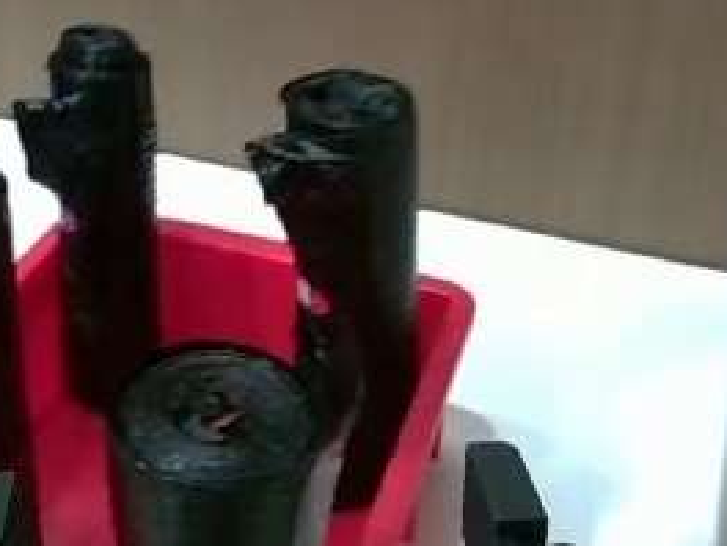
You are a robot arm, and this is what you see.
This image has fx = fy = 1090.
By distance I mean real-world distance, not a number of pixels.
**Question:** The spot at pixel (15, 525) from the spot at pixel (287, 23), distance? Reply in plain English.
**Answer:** Roughly 48.0 cm in a straight line.

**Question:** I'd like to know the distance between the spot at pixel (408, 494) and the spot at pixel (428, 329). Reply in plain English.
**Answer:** ~10.4 cm

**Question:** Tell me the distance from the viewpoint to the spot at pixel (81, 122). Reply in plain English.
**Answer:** Estimated at 38.2 cm.

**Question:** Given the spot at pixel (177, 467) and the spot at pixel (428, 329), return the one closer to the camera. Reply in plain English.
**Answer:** I'd say the spot at pixel (177, 467).

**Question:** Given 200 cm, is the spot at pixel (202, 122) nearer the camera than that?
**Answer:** Yes

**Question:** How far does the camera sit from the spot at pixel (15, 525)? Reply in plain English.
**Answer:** 15.0 cm, roughly.

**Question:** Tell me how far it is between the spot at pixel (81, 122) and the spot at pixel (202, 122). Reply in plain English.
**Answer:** About 26.7 cm, straight-line.

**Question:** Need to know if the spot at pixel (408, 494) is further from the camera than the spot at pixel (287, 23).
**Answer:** No

